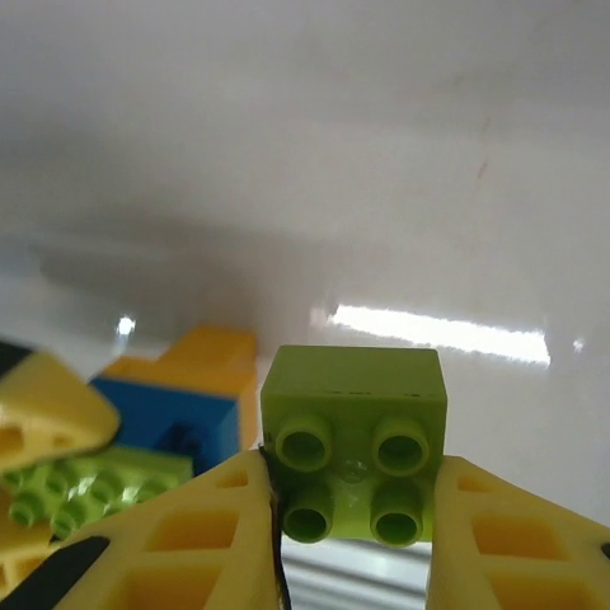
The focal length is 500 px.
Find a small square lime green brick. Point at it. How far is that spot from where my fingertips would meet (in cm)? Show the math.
Where the fingertips would meet: at (354, 483), depth ≈ 9.4 cm
Small square lime green brick: at (352, 421), depth ≈ 8.6 cm
Forward = object depth - fingertip depth = 8.6 - 9.4 = -0.8 cm
Right of the fingertips ≈ 0.0 cm
Down from the fingertips ≈ -1.4 cm
Straight-line distance = sqrt(forward^2 + right^2 + down^2) = sqrt((-0.8)^2 + 0.0^2 + (-1.4)^2) = 1.6 cm
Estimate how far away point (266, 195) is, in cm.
22.2
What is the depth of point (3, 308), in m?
0.281
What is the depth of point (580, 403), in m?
0.224
